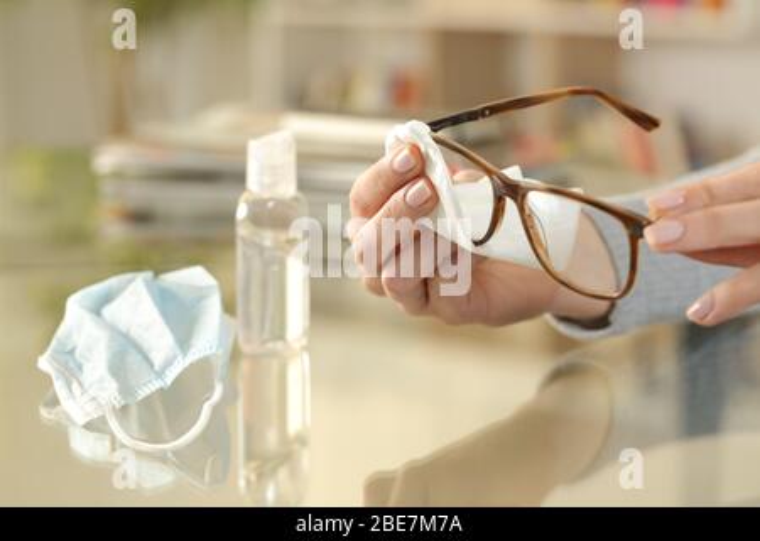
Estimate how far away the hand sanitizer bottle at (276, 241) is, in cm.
131.4
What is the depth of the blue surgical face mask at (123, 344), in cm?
123.2
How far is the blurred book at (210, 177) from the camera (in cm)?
164.0
